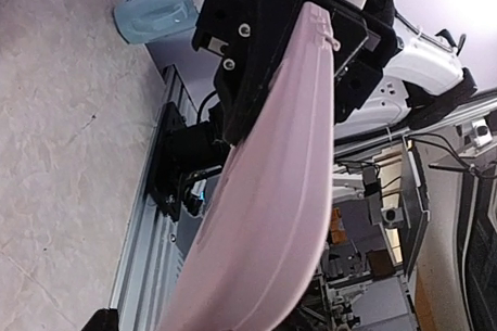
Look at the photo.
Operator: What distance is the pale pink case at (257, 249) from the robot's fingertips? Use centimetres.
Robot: I'd put it at 5.5 cm.
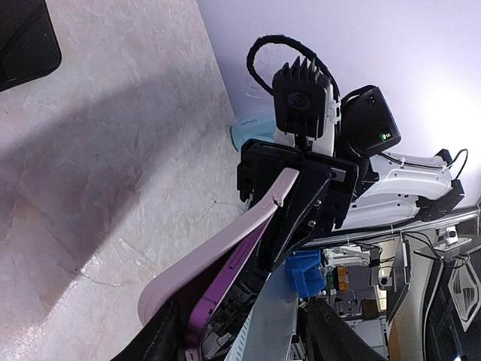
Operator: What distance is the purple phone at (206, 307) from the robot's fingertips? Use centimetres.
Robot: I'd put it at 1.6 cm.
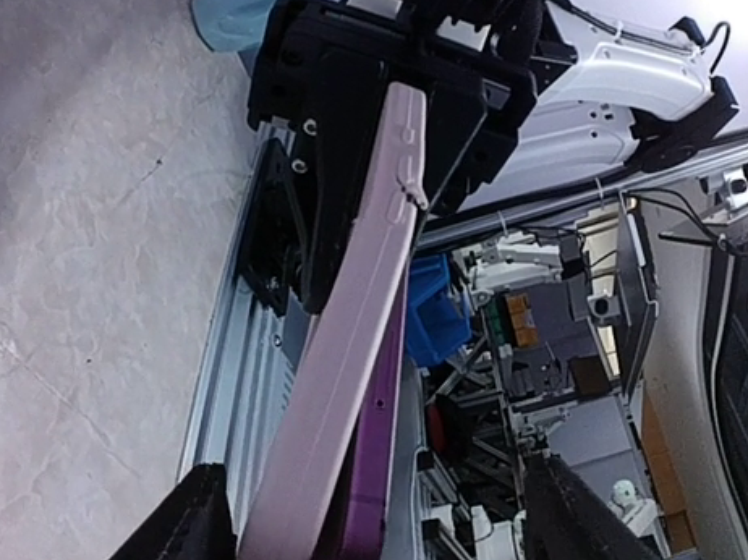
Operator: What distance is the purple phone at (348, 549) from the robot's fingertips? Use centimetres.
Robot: I'd put it at 1.4 cm.
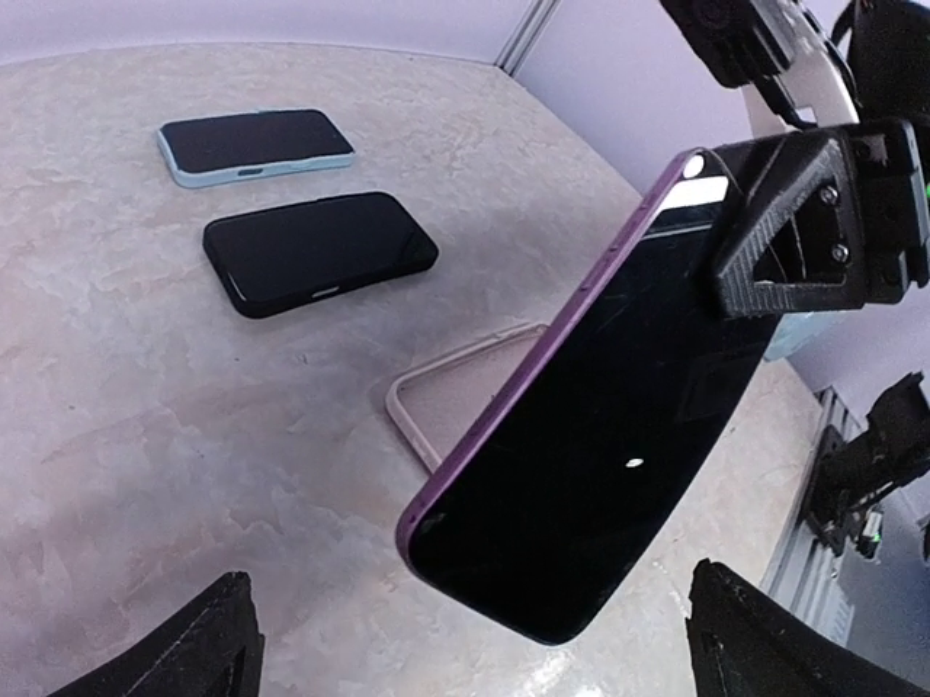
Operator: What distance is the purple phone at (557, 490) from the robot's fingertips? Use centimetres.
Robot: I'd put it at 3.7 cm.
